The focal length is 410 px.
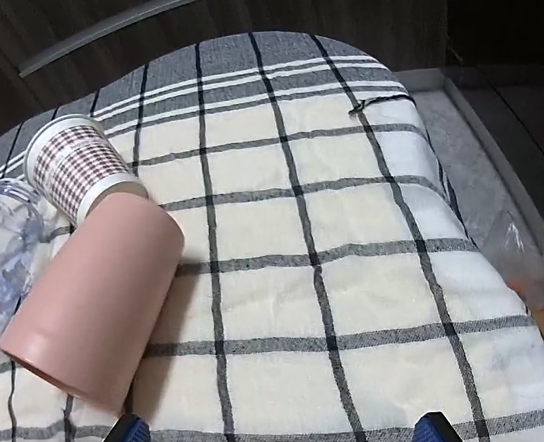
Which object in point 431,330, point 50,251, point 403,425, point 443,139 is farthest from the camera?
point 443,139

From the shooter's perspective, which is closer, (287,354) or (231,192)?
(287,354)

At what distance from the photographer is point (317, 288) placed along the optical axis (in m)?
0.22

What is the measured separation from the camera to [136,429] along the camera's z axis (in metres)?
0.10

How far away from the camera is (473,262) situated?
0.20m

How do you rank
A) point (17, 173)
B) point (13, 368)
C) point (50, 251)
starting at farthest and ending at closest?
1. point (17, 173)
2. point (50, 251)
3. point (13, 368)

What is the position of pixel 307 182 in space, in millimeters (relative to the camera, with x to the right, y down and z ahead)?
(23, -25, 265)

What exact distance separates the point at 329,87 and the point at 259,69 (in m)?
0.08

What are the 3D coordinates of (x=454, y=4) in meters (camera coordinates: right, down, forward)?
(0.388, -0.507, 0.755)

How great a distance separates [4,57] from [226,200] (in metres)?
0.88

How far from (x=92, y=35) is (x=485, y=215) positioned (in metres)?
0.92

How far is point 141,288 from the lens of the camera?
19.5 centimetres

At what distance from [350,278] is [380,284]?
1.6 centimetres

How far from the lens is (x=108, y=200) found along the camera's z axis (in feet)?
0.70

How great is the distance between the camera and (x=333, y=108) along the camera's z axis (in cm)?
30.7

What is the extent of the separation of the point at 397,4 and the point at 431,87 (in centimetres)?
26.1

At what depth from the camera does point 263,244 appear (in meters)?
0.24

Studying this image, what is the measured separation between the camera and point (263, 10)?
0.83 m

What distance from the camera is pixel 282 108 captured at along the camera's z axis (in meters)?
0.32

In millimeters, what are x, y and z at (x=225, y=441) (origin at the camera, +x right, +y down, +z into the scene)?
(-23, 104, 174)

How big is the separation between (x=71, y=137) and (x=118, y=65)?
28.43 inches

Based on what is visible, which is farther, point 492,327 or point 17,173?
point 17,173

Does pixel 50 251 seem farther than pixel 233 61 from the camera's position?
No
